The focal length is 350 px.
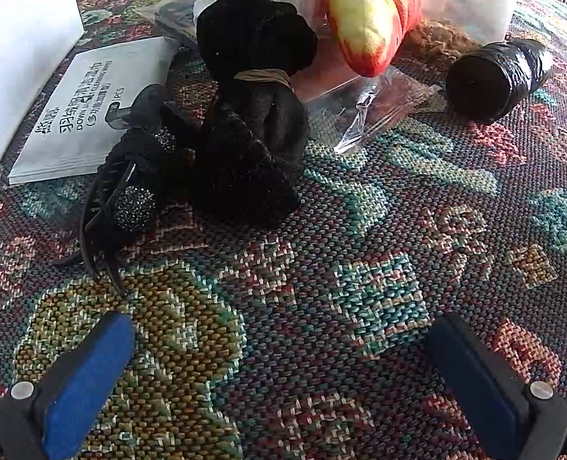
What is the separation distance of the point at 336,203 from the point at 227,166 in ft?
0.168

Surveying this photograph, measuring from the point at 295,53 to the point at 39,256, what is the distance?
148 millimetres

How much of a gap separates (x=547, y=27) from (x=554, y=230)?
17.36 inches

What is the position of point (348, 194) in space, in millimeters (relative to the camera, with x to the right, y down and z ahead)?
(28, -15, 148)

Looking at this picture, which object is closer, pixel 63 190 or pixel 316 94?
pixel 63 190

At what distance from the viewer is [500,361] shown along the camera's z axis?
0.076 meters

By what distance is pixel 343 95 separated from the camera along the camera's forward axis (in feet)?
0.592

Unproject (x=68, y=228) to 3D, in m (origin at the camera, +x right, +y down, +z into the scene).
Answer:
(-0.097, 0.000, 0.136)

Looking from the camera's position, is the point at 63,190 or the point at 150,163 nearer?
the point at 150,163

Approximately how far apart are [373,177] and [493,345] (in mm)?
89

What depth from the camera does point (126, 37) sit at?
25.1cm

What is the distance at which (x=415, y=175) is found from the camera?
0.156m

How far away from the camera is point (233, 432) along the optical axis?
0.094 metres

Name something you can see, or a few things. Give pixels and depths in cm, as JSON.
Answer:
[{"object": "black plastic roll", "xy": [498, 78], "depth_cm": 15.3}, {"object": "white booklet", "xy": [87, 108], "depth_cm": 14.9}]

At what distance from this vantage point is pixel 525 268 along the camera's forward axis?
126 millimetres

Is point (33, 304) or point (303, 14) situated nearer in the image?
point (33, 304)

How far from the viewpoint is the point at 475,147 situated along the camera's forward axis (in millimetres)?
171

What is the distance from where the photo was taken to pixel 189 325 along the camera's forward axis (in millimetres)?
114
